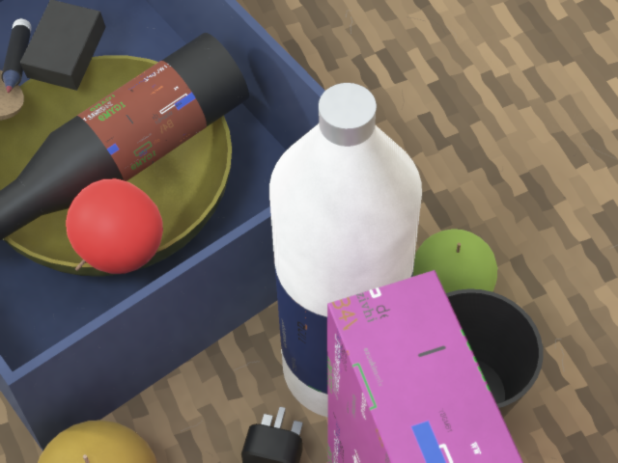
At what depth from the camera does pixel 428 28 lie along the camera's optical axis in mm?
1076

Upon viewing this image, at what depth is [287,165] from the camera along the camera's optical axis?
694 mm

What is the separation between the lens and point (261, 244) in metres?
0.854

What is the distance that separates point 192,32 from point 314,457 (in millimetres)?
383

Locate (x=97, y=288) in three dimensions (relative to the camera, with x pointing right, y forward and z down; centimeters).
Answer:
(-16.2, 94.0, 4.4)

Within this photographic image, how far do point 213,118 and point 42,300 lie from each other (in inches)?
7.54

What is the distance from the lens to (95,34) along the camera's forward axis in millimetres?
968

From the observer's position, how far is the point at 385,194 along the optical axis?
2.217 feet

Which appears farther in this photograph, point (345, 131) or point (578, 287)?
point (578, 287)

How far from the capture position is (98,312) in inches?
36.59

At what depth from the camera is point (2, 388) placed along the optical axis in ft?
2.807

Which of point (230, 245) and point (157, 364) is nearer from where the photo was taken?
point (230, 245)

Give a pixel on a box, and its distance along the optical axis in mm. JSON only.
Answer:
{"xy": [63, 44], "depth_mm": 954}

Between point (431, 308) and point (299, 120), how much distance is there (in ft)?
1.196

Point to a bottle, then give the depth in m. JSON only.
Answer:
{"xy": [337, 228], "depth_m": 0.678}

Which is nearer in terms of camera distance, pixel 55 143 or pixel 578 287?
pixel 55 143

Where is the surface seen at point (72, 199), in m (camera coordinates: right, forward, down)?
(-0.170, 0.882, -0.023)

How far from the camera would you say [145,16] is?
108.4 centimetres

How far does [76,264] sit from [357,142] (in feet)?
1.015
